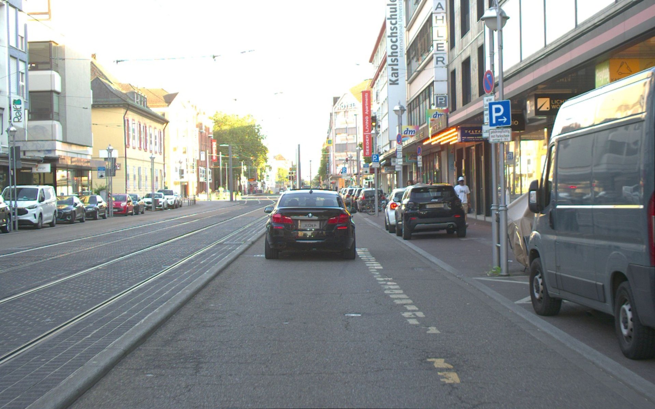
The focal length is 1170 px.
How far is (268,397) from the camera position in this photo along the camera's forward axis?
8.51m

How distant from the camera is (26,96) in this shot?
63299 millimetres

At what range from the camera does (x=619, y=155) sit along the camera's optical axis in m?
10.0

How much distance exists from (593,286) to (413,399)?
3.54 metres

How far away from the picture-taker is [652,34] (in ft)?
54.4

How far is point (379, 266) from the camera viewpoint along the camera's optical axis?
72.0 ft

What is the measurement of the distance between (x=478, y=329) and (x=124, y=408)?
5.37m

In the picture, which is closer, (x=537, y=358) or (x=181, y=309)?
(x=537, y=358)

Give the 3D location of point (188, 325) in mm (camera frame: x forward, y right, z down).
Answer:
(12723, -1487, 1354)

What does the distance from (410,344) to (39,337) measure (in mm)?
3640

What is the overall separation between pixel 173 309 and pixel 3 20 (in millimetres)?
53016

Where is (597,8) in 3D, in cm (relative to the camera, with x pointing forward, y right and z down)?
(2439, 569, -399)

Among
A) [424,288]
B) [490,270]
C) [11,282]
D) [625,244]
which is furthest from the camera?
[490,270]

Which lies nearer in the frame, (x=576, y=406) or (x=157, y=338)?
(x=576, y=406)

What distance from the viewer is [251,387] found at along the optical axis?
28.9ft

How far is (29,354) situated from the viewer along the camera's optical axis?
1007 cm

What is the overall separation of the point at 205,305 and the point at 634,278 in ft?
20.8

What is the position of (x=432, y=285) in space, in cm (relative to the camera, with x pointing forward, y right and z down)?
(1779, 163, 128)

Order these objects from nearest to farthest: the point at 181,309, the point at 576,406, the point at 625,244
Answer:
the point at 576,406, the point at 625,244, the point at 181,309

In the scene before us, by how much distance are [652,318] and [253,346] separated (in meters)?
3.74

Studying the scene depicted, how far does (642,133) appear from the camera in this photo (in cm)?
957

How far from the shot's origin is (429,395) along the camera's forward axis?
28.3 ft
